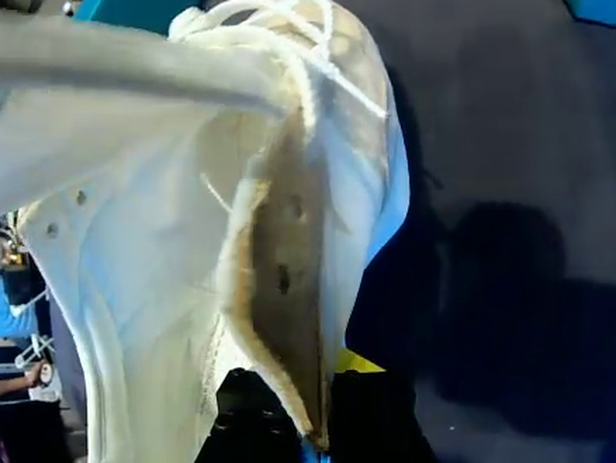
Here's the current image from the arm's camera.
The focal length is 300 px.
Quick sanity check: the surface at x=452, y=76 more than 4.9 inches out from the camera? Yes or no? -> Yes
Please give distance of the surface at x=480, y=93 from the surface at x=549, y=230. A rough figure will do. -> 4 inches
The surface at x=549, y=230 vs the surface at x=480, y=93: is the first one nearer the camera? Yes or no? -> Yes
Compute the depth of the surface at x=491, y=334 in camera coordinates. A rough figure will do. -> 5 inches
Work out how far the surface at x=502, y=376 is from the camera's viewpoint. A rough figure will do. -> 5 inches
The surface at x=552, y=124 is how far from the camera? A rough figure will do. -> 5 inches
How far is the surface at x=446, y=335 from me, looking through this camera? A rough figure will do. -> 6 inches
